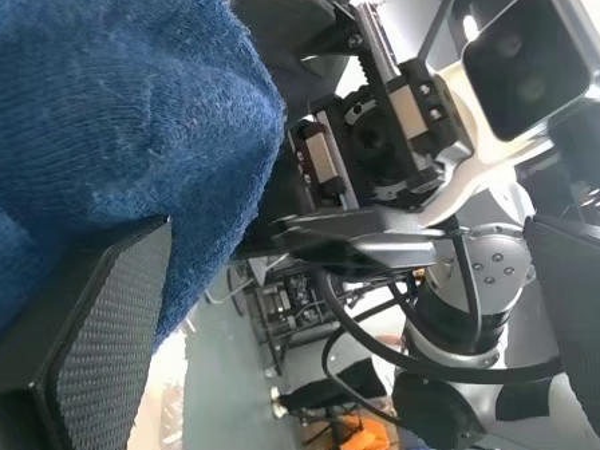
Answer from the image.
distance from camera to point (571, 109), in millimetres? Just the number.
157
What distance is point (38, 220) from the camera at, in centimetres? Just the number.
8.4
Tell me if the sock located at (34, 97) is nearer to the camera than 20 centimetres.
Yes
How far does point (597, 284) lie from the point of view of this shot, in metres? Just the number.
0.077
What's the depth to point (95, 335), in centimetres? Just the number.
6.7
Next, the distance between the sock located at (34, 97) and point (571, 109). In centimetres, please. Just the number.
14.7
